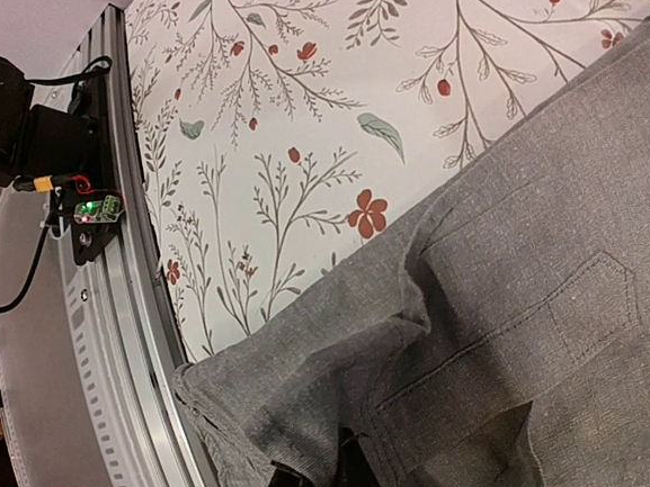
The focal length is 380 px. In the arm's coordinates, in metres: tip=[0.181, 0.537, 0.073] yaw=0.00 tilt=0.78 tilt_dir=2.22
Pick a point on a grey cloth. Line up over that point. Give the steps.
Grey cloth: at (492, 339)
Spot straight below the gripper: (388, 401)
Offset right in the image ≈ 0.039 m
Offset up in the image ≈ 0.023 m
Image right, in the arm's axes = (cos(yaw), sin(yaw)) = (cos(0.00), sin(0.00)) = (1.000, 0.000)
Image up, in the arm's axes = (-sin(yaw), cos(yaw)) = (0.000, 1.000)
Move = offset right × image right + offset up × image up = 0.039 × (1.000, 0.000) + 0.023 × (0.000, 1.000) = (0.039, 0.023) m
New position = tip + move = (0.181, 0.537) + (0.039, 0.023) = (0.220, 0.560) m
Distance to move = √(0.039² + 0.023²) = 0.045 m
Lined up before moving (within 0.02 m)? 0.045 ≥ 0.02, so no
